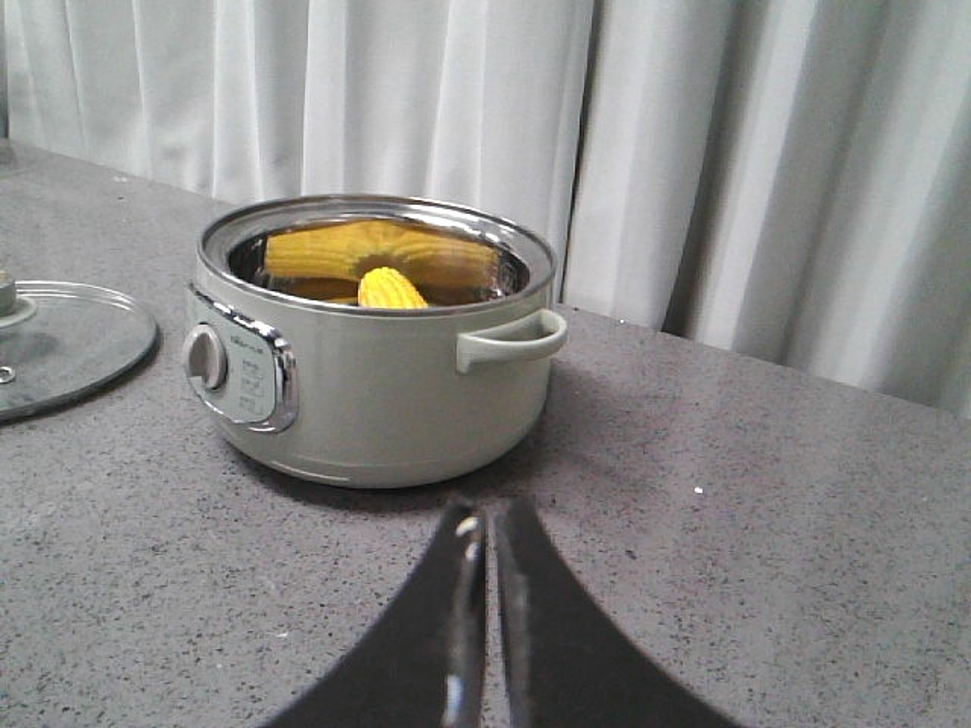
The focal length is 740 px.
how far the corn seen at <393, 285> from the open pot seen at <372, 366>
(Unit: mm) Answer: 130 millimetres
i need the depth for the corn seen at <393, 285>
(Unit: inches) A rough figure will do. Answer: 21 inches
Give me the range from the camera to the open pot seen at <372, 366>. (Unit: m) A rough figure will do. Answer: 0.41 metres
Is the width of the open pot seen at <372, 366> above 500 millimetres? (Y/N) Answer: N
